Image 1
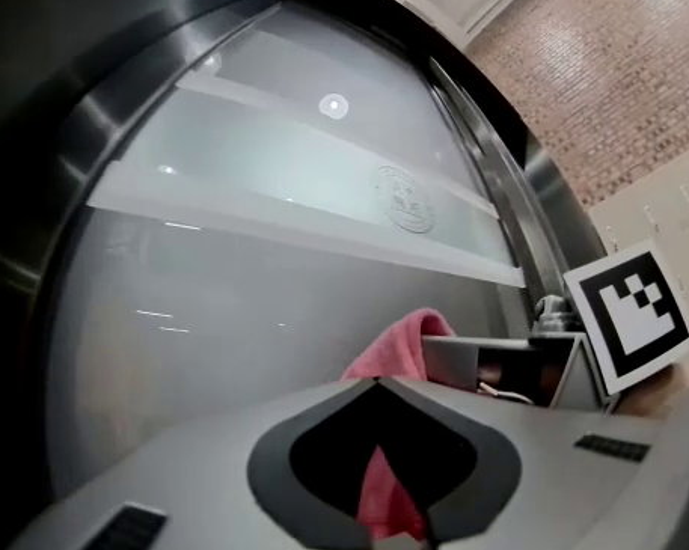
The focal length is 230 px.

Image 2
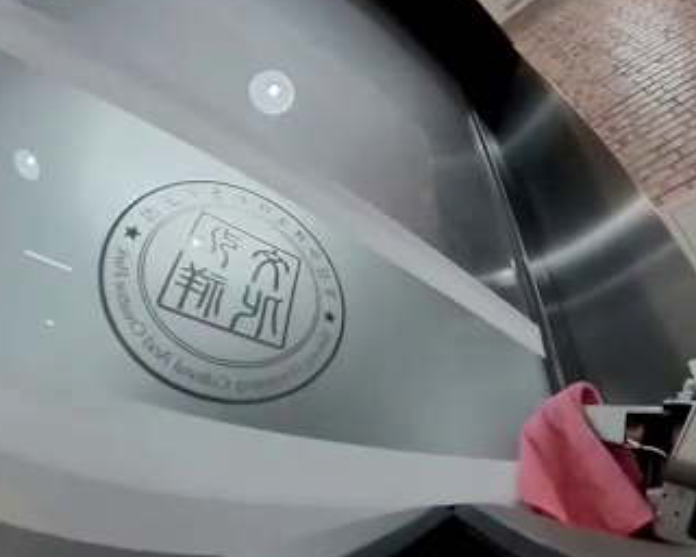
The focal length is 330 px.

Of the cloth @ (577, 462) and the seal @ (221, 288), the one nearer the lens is the seal.
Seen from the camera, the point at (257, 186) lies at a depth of 20.6 cm.
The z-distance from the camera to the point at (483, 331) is 28.1 cm.
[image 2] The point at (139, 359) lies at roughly 11.9 cm from the camera.
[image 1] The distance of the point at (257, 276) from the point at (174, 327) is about 8.0 cm.
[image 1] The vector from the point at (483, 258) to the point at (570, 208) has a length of 123.8 cm.
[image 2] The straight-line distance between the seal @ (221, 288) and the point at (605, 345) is 48.4 cm.
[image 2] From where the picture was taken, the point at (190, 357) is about 13.1 cm away.
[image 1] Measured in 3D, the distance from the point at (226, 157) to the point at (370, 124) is 29.4 cm.
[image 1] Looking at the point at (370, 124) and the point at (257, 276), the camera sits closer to the point at (257, 276).
